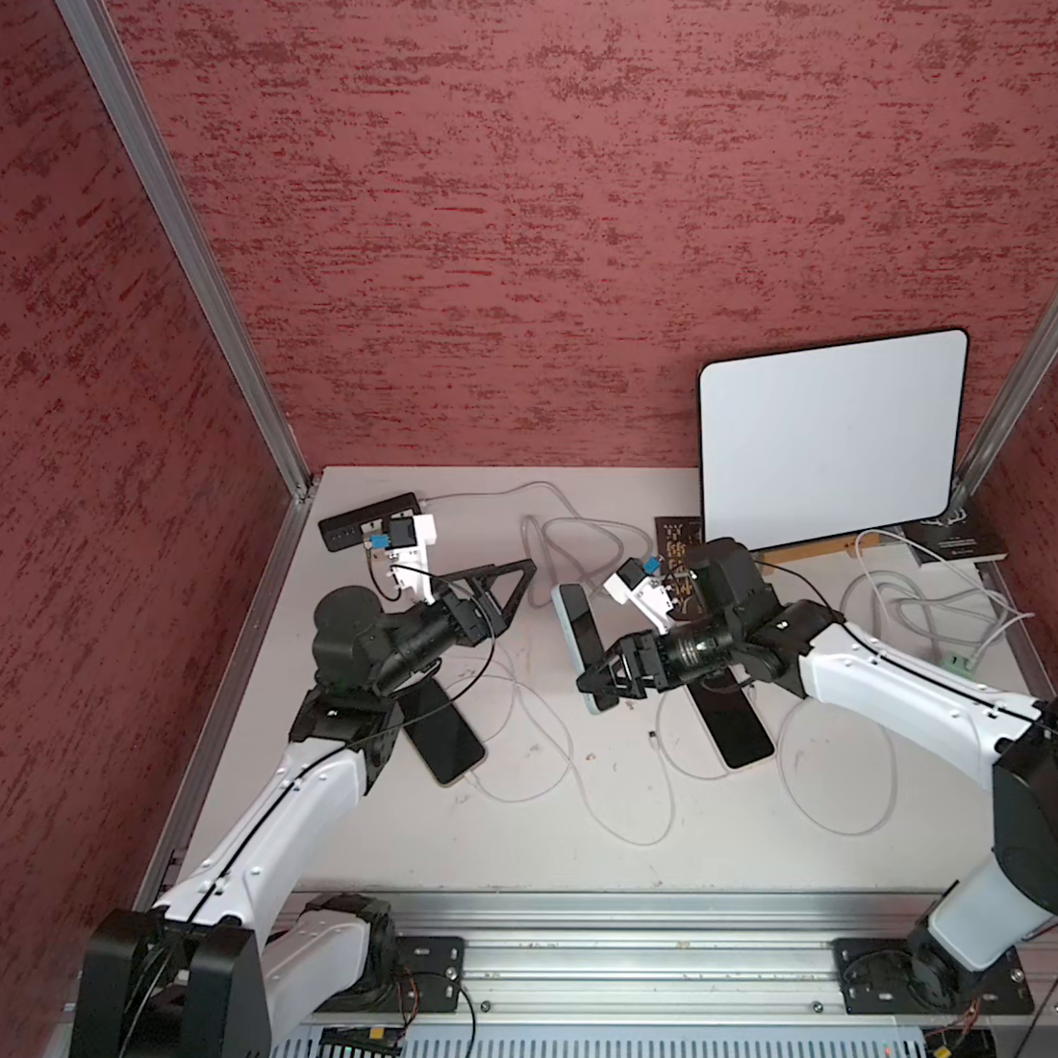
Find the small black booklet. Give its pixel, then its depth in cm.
(964, 535), 115.1 cm
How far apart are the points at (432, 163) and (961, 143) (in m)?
0.64
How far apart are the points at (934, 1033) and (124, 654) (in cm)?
99.4
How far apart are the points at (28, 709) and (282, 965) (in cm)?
38.8
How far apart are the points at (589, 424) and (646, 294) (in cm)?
26.0
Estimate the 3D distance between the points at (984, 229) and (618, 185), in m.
0.49
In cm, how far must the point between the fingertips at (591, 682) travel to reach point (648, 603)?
11.3
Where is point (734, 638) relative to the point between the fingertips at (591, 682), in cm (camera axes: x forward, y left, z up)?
-10.7, -14.0, 6.4
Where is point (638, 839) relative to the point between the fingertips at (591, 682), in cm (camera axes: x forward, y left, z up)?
6.5, -5.6, -20.3
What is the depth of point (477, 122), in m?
0.82
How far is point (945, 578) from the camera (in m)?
1.11
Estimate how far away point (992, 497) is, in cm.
120.6
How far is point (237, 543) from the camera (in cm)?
107.5
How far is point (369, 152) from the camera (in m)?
0.85
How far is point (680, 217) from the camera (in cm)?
90.2
